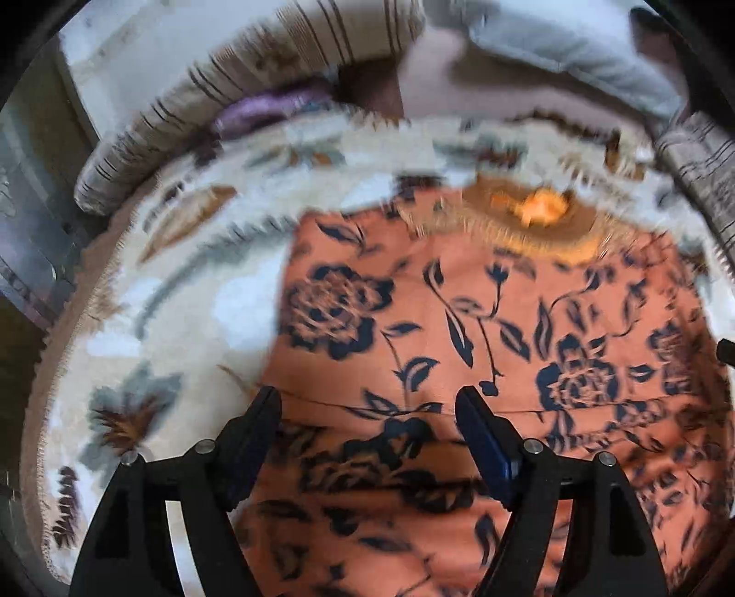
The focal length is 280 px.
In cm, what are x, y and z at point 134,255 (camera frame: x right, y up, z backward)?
(-33.9, 8.8, -30.1)

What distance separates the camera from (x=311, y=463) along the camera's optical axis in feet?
0.424

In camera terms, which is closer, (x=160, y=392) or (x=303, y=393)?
(x=303, y=393)

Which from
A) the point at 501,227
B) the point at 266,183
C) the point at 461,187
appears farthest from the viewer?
the point at 266,183

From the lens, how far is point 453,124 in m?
0.378

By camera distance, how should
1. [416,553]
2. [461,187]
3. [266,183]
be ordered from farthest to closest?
[266,183]
[461,187]
[416,553]

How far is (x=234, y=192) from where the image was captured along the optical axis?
31.6cm

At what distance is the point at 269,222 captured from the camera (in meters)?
0.276

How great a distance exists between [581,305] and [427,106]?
1.400 ft

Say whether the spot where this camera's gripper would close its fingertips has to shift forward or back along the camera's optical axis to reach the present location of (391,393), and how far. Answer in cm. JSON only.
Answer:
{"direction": "forward", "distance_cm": 2.1}

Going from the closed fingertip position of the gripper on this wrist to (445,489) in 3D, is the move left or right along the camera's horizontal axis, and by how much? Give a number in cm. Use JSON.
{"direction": "right", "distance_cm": 4.0}

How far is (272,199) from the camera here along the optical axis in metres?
0.299

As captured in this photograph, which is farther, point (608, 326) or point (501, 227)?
point (501, 227)

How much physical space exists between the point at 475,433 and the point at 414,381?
0.069 m

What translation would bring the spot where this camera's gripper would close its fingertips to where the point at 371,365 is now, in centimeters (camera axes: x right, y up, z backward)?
(0.3, 0.6, -2.9)

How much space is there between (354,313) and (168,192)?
17.34 inches

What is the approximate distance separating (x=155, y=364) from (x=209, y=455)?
189 mm

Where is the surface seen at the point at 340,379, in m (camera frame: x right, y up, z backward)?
(-0.015, -0.036, -0.155)

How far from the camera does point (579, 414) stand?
12.3cm

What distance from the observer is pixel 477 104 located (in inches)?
14.59

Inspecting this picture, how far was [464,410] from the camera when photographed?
0.099m

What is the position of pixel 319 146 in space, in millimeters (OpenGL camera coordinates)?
(-70, 251, -361)

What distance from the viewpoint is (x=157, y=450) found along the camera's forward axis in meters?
0.148

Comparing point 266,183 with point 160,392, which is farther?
point 266,183

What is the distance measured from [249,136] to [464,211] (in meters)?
0.384

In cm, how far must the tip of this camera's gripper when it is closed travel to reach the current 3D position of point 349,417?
2.5

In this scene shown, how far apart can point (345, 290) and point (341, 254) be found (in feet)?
0.120
